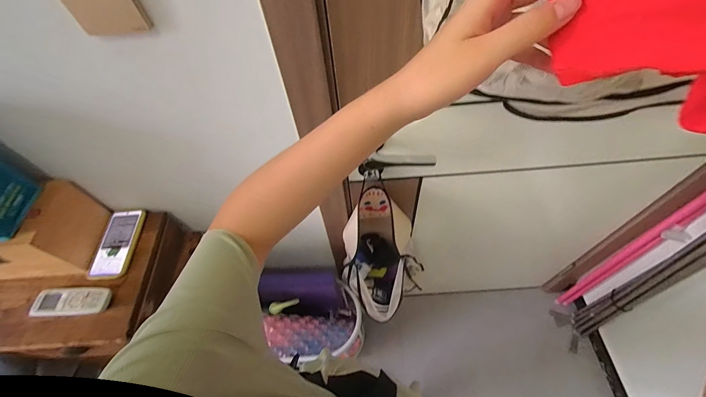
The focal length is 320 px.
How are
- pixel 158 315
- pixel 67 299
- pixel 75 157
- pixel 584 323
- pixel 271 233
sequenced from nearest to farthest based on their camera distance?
pixel 158 315
pixel 271 233
pixel 67 299
pixel 75 157
pixel 584 323

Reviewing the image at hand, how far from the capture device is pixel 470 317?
57.73 inches

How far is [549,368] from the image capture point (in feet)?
4.30

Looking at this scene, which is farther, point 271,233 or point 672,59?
point 271,233

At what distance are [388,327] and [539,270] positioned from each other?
73.7 cm

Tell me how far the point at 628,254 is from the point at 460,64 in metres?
1.27

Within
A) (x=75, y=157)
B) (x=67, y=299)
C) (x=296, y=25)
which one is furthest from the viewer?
(x=75, y=157)

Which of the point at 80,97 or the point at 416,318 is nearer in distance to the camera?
the point at 80,97

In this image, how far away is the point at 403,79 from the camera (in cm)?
20.8

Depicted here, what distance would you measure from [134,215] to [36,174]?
0.19 metres

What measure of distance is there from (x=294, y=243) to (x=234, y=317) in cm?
72.4

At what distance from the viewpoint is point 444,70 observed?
7.43 inches

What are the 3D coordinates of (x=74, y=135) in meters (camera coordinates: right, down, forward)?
(-0.702, -0.158, 0.799)

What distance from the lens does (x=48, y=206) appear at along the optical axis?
2.079 feet

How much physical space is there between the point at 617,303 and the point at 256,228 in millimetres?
1329

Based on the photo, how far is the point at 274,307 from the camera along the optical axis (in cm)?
94.3

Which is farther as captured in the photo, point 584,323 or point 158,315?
point 584,323

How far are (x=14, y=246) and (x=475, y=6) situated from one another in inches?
33.74

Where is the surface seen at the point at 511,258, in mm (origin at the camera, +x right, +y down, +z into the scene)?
(725, 276, 1451)

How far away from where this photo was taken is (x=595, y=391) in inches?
47.54

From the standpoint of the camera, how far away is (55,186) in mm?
657

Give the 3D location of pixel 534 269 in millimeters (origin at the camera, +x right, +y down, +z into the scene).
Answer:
(830, 323, 1453)

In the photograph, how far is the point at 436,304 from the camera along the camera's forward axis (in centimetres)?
144.8
